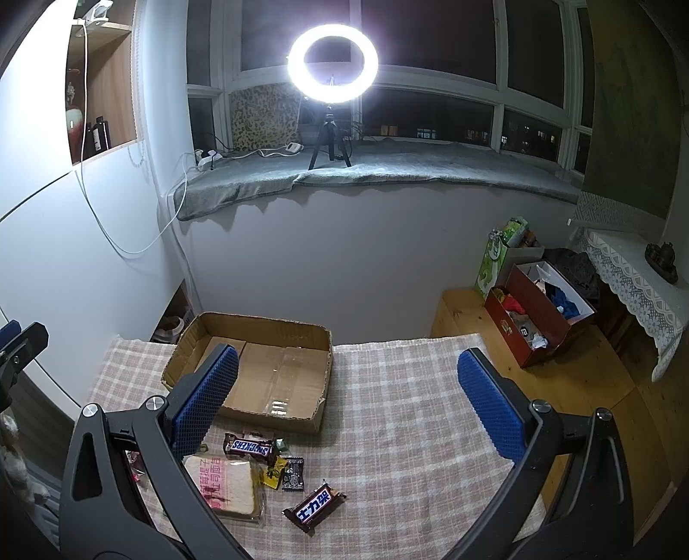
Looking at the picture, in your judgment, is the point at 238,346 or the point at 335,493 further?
the point at 238,346

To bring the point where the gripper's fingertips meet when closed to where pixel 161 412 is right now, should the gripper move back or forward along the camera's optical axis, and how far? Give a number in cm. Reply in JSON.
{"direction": "back", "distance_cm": 7.1}

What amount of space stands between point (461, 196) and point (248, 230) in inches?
26.46

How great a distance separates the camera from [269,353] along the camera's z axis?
1.459ft

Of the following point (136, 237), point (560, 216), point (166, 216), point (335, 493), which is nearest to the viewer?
point (335, 493)

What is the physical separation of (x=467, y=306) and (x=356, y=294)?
408mm

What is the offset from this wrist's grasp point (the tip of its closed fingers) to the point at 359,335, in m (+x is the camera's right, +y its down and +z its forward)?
(0.055, 0.224, 0.942)

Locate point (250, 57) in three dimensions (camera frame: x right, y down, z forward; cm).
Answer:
(-50.5, -113.4, 99.1)

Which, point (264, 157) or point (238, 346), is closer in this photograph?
point (238, 346)

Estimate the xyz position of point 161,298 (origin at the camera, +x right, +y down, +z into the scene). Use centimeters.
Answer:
(-59.0, 8.3, 69.7)

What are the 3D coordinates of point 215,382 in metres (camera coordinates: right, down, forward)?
(-0.049, 0.042, 0.085)

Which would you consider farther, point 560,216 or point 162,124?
point 560,216

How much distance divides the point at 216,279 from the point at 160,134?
1.806ft

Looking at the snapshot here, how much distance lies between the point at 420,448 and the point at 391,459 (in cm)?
4.5

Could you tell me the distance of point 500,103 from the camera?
1172mm

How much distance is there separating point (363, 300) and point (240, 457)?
72.6 cm

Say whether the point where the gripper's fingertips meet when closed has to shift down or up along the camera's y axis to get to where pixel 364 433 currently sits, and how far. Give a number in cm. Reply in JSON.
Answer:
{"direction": "down", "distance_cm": 19.5}

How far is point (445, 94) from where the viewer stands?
117.6 cm

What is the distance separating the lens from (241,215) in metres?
0.746

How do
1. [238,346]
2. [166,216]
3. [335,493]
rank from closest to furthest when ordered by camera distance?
[335,493], [238,346], [166,216]

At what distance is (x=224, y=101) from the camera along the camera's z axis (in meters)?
1.078

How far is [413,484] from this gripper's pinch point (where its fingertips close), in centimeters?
28.8

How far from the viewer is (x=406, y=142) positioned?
124.9 cm

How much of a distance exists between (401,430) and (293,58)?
2.973ft

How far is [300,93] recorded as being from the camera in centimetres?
109.3

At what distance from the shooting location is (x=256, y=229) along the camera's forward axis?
776 millimetres

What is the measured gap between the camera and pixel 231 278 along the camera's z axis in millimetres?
869
